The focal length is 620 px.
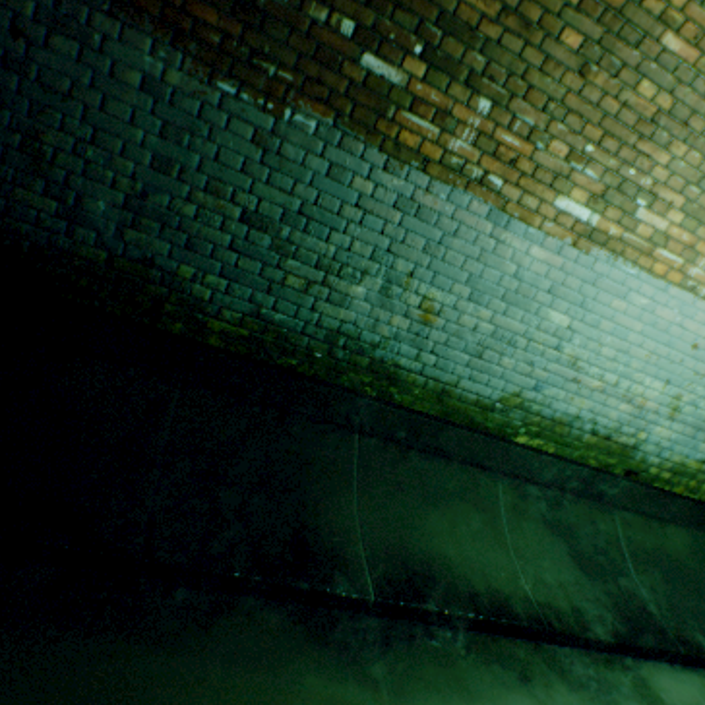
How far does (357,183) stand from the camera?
3.97 meters

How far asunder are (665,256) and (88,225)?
155 inches

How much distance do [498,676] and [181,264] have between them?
3101mm

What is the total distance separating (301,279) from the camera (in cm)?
415

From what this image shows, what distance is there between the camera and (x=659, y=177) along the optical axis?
166 inches

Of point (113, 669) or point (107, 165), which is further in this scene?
point (107, 165)

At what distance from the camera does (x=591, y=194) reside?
4.22 m

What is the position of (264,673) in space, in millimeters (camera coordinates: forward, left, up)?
(2813, 395, -1476)

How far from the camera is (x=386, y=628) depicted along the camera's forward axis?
3390 mm

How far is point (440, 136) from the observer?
392cm

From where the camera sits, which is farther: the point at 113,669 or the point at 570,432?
the point at 570,432

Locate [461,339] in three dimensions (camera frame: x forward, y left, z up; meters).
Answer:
(4.53, -0.82, 0.09)

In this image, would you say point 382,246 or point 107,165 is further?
point 382,246

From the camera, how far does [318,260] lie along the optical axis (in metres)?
4.12

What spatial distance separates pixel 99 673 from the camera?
2.53 metres

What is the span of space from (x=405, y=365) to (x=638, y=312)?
1891 mm

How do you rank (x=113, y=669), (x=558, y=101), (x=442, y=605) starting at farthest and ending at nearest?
(x=558, y=101) > (x=442, y=605) > (x=113, y=669)

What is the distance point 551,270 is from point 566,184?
1.96 ft

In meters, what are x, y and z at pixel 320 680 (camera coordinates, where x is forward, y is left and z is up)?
(2.88, 0.14, -1.56)

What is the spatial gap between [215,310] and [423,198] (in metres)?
1.53

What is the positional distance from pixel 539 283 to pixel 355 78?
1.87 metres

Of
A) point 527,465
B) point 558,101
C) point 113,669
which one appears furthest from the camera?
point 527,465

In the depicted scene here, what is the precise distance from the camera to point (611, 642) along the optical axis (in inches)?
155
